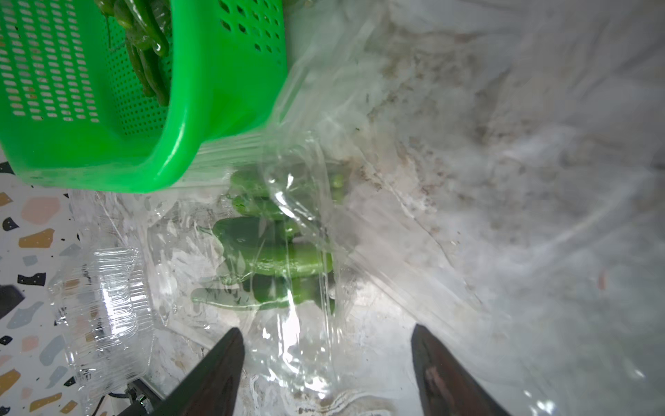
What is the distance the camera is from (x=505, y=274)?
0.127m

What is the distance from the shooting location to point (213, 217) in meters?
0.250

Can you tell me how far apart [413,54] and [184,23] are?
0.362 feet

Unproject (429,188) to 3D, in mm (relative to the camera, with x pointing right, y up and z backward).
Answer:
(60, 10, -138)

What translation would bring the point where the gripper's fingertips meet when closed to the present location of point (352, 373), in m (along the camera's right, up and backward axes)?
(0.020, -0.079, -0.099)

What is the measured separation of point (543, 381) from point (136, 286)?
0.522 meters

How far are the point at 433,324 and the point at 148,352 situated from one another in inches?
20.36

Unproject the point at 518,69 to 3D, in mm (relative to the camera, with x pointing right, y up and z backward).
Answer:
(89, 60, -109)

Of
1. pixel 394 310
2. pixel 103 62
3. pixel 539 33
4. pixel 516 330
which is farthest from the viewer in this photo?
pixel 103 62

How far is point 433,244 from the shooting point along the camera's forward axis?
0.467 ft

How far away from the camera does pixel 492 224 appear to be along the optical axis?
0.125m

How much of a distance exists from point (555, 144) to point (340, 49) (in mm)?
125

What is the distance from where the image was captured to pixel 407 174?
0.467ft

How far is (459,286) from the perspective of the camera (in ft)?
0.458

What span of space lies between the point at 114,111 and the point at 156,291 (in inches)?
9.67

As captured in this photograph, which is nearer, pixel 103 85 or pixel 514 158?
pixel 514 158

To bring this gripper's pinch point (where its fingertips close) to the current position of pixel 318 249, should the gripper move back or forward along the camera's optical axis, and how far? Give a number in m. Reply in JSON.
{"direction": "forward", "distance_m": 0.064}

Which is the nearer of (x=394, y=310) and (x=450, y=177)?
(x=450, y=177)

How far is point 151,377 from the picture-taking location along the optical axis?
0.450 metres

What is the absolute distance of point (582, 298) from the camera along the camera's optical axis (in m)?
0.112

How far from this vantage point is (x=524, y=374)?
13.1cm

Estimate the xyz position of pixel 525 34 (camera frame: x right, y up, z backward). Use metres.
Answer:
(0.090, 0.073, -0.106)

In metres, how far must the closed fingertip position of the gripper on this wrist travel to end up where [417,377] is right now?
0.036

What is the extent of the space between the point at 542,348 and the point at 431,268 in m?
0.065

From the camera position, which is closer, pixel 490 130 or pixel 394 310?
pixel 490 130

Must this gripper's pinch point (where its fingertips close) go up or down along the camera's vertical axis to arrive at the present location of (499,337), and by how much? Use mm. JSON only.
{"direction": "down", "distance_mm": 19}

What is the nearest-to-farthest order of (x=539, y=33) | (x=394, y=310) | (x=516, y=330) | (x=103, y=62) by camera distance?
1. (x=539, y=33)
2. (x=516, y=330)
3. (x=394, y=310)
4. (x=103, y=62)
